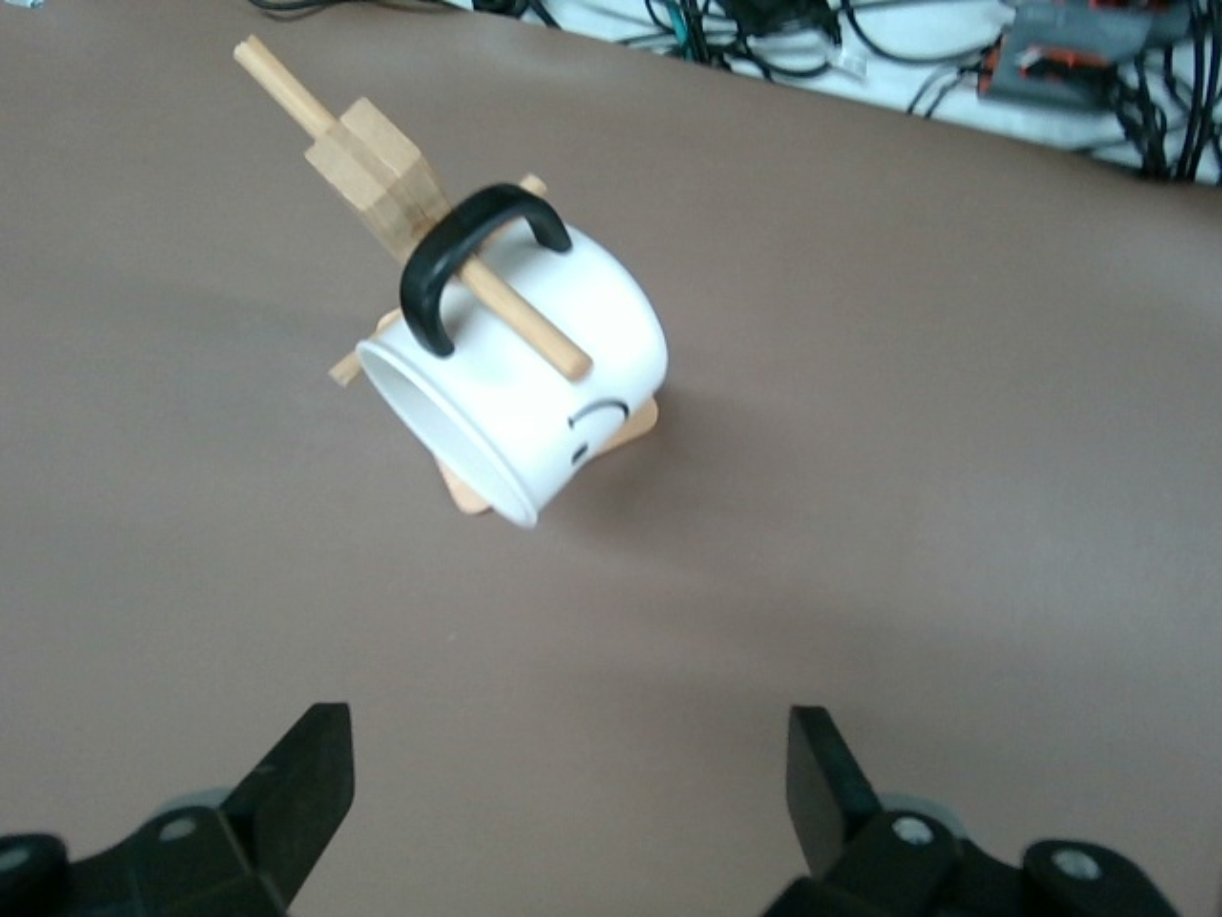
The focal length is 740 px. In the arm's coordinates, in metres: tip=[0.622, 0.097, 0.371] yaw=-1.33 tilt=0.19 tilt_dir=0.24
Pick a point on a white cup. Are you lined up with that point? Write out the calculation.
White cup: at (516, 428)
Spot straight below the gripper: (605, 604)
Error right in the picture ≈ -0.022 m
Error up in the picture ≈ 0.085 m
Picture right, in the arm's axes = (cos(yaw), sin(yaw)) = (cos(-1.33), sin(-1.33)) = (0.238, -0.971)
Picture up, in the arm's axes = (-sin(yaw), cos(yaw)) = (0.971, 0.238)
Move = error right × picture right + error up × picture up = -0.022 × (0.238, -0.971) + 0.085 × (0.971, 0.238) = (0.077, 0.042) m
Goal = tip + move = (0.622, 0.097) + (0.077, 0.042) = (0.699, 0.139) m
Length of the move = √(0.077² + 0.042²) = 0.088 m
Lined up (within 0.02 m)? 0.088 ≥ 0.02, so no
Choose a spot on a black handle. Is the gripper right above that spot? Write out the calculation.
Black handle: at (489, 209)
Spot straight below the gripper: (605, 604)
Error right in the picture ≈ -0.024 m
Error up in the picture ≈ 0.144 m
Picture right, in the arm's axes = (cos(yaw), sin(yaw)) = (cos(-1.33), sin(-1.33)) = (0.238, -0.971)
Picture up, in the arm's axes = (-sin(yaw), cos(yaw)) = (0.971, 0.238)
Move = error right × picture right + error up × picture up = -0.024 × (0.238, -0.971) + 0.144 × (0.971, 0.238) = (0.134, 0.058) m
Goal = tip + move = (0.622, 0.097) + (0.134, 0.058) = (0.756, 0.155) m
Length of the move = √(0.134² + 0.058²) = 0.146 m
Lined up (within 0.02 m)? 0.146 ≥ 0.02, so no
